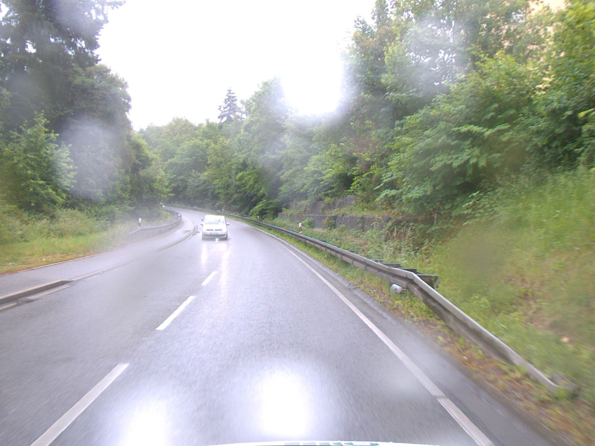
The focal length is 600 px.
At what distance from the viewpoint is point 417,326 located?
339 inches

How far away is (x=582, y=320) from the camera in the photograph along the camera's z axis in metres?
7.67

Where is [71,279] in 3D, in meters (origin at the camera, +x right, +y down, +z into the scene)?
(-5.83, 1.38, 15.50)

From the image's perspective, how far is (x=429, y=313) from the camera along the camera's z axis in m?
9.07

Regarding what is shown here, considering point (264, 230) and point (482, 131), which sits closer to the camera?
point (482, 131)

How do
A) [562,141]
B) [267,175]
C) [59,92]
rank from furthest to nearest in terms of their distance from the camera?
1. [267,175]
2. [59,92]
3. [562,141]

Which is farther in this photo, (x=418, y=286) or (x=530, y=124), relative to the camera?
(x=530, y=124)

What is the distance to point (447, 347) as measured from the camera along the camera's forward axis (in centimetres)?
715

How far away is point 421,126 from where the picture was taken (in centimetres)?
1865

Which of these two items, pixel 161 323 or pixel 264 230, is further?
pixel 264 230

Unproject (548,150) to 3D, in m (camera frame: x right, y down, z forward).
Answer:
(5.90, -1.62, 14.10)

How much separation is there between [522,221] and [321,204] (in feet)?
95.0

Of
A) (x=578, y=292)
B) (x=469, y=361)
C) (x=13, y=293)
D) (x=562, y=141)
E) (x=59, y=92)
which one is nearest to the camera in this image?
(x=469, y=361)

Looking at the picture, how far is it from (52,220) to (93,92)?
18974 mm

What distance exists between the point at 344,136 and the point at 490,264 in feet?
81.2

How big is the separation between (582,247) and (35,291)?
10.4 m

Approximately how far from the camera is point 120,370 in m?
6.33

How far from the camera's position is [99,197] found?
143ft

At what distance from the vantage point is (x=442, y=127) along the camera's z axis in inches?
647

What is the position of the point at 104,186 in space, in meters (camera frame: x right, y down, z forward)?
(-14.56, -2.60, 45.31)

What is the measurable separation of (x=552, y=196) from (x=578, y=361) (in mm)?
6838

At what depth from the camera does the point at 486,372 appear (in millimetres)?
5985

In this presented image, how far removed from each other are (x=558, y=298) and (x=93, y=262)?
16.0m
